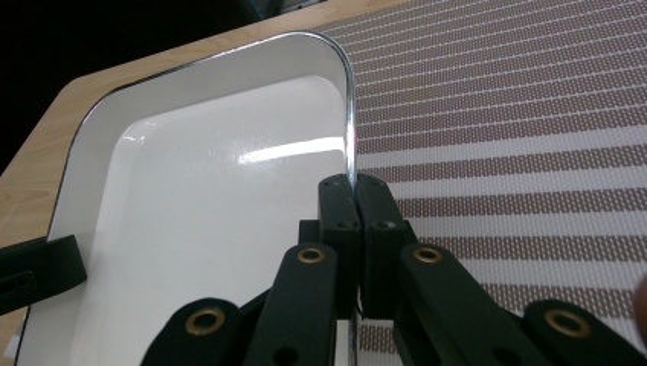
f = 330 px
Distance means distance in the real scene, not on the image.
A straight line from point (130, 229) to point (635, 131) would be 10 inches long.
Point (87, 142) has a depth from the camera of 7 inches.
The range from the camera to point (130, 229) is 6 inches.
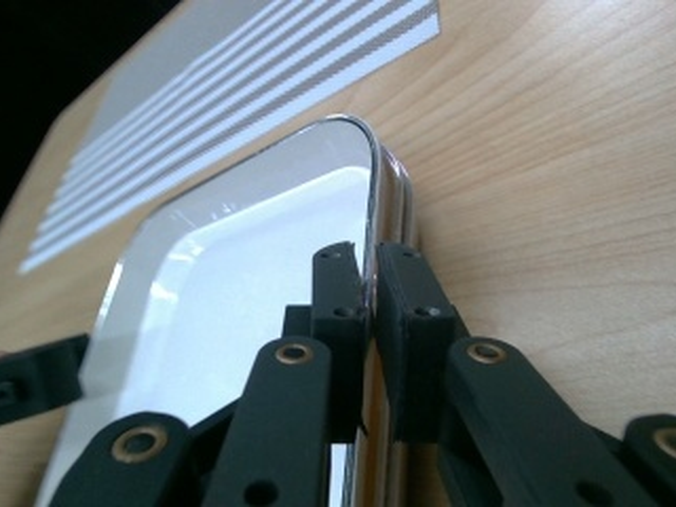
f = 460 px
A straight line from point (404, 296) to point (91, 315) would be 11 inches long.
Point (404, 296) has a depth from the camera of 3 inches.
The range from the camera to point (609, 184) is 5 inches.
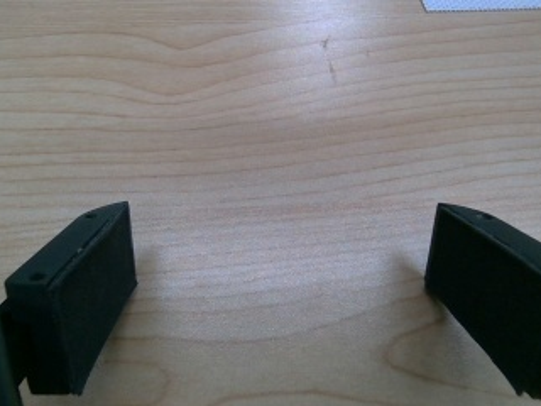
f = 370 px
A straight line from point (180, 379) to point (350, 207) would be 3 inches long.
Point (350, 207) has a depth from the camera of 4 inches.
The range from the camera to point (180, 379) is 3 inches.
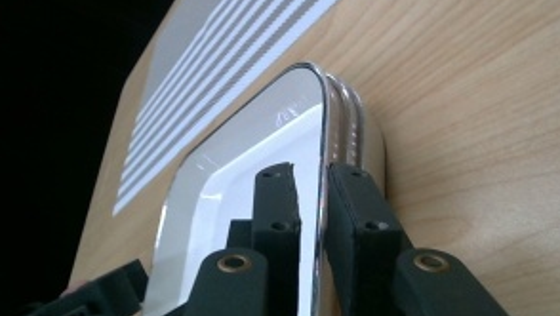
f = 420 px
A straight line from point (199, 96) to point (461, 168) would be 11 inches long.
Point (547, 115) has a depth from the camera of 4 inches.
The range from the camera to point (109, 101) is 49 inches.
